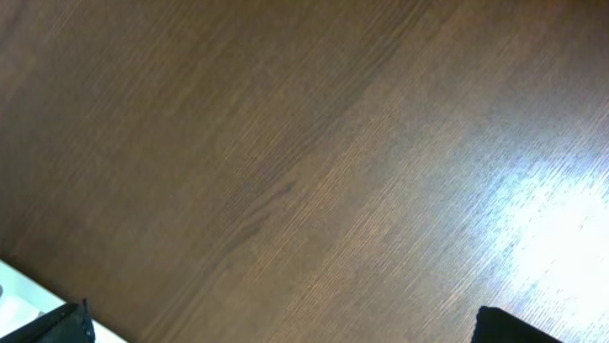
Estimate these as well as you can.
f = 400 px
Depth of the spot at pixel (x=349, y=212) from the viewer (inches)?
About 15.0 inches.
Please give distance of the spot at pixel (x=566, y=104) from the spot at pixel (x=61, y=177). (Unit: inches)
About 19.1 inches.
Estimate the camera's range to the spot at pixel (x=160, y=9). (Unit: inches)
About 14.9 inches.
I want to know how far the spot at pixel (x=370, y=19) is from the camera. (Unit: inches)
About 15.1 inches.
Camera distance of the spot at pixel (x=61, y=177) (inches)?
About 14.7 inches.
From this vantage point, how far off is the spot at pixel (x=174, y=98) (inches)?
About 14.9 inches.
